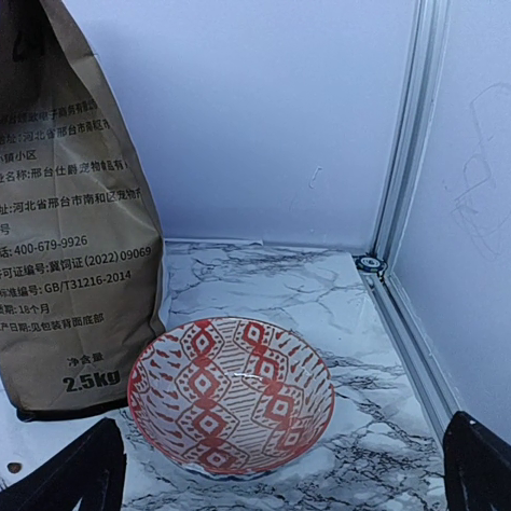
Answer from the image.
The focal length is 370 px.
> Need the left-right offset of the paper dog-food bag located at [56, 259] wrt the fingertips.
A: 11.8 cm to the right
B: 11.8 cm to the left
B
> left or right of the gripper, the red-patterned bowl located at [231, 396]?
A: right
B: left
B
> How much more must the gripper move forward for its fingers to be level with the red-patterned bowl located at [231, 396]?
A: 4.4 cm
B: 19.3 cm
C: 11.8 cm
D: 7.2 cm
C
> how much up/down does the arm need to go, in the gripper's frame, to face the paper dog-food bag located at [56, 259] straight on
Report lengths in centimetres.
1.2 cm up
> How far does the TCP still need to travel forward to reach the level of the paper dog-food bag located at [56, 259]?
A: 5.2 cm
B: 9.1 cm
B
